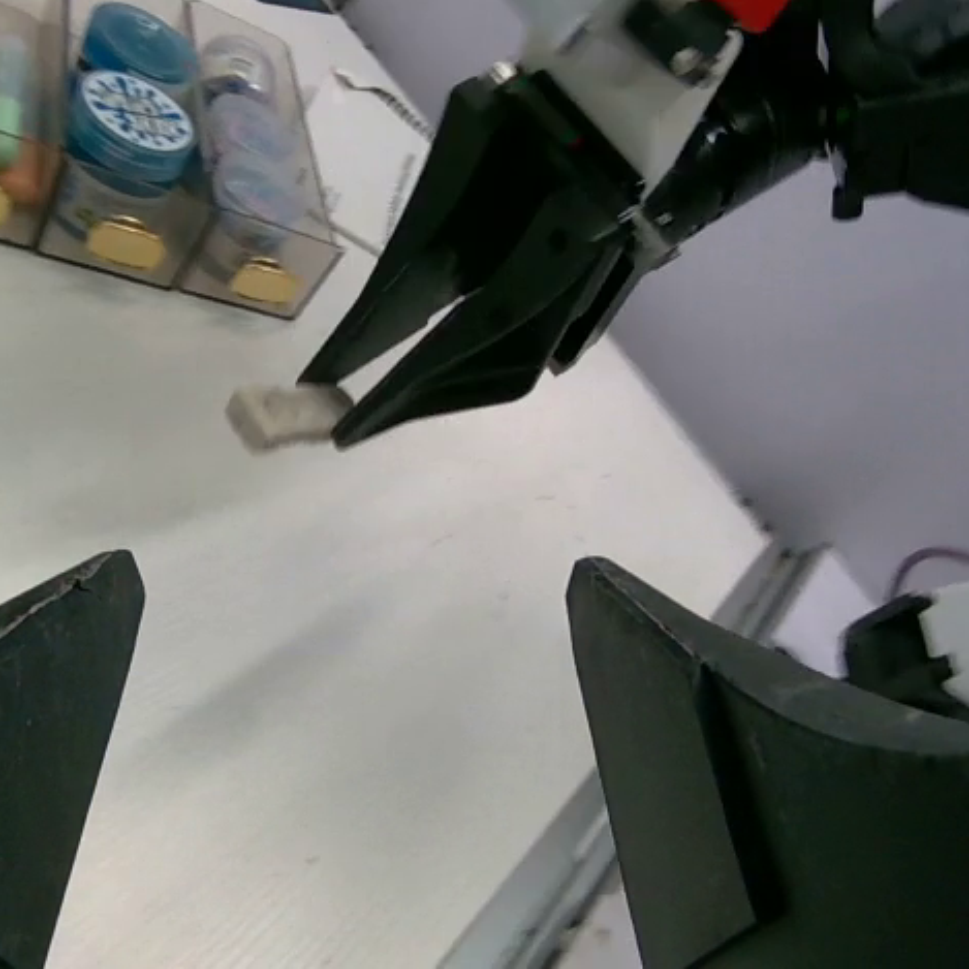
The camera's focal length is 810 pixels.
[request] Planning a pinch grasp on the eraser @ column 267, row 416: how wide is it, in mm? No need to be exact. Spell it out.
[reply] Twenty millimetres.
